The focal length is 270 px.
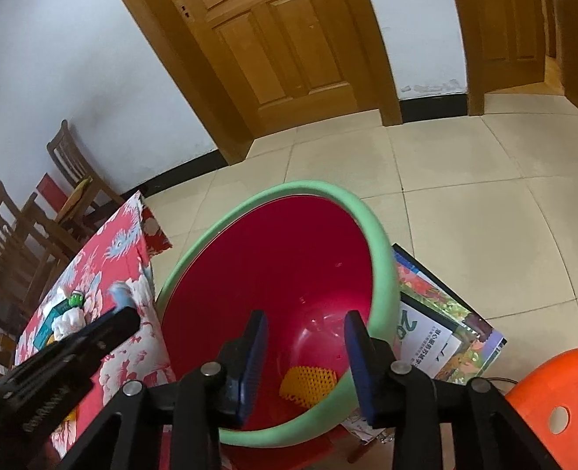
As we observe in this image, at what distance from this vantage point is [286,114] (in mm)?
1456

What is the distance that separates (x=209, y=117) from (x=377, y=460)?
5.131 feet

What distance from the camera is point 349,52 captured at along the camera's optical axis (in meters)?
1.11

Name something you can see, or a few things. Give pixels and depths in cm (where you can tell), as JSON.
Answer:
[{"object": "yellow foam net", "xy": [307, 382]}, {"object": "red bin", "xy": [292, 265], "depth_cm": 36.2}, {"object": "orange stool", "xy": [572, 422]}]

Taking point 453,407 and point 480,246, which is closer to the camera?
point 453,407

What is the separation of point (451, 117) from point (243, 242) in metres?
1.27

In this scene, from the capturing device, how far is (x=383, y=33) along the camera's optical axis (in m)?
0.83

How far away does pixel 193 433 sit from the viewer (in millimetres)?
51

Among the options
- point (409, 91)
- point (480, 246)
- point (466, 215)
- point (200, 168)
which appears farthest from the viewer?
point (200, 168)

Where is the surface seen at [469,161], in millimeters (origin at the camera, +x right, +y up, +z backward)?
(699, 299, -861)

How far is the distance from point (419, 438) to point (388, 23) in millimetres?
1237

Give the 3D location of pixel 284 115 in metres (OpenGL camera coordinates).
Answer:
(-0.035, 0.693, -1.458)

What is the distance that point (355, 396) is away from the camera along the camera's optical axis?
0.14 metres

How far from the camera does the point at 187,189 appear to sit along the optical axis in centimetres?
161.7

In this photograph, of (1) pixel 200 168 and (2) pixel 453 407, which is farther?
(1) pixel 200 168

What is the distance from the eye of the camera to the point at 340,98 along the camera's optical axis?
1326 mm

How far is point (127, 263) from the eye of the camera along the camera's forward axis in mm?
294

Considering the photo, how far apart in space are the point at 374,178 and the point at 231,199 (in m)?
0.70
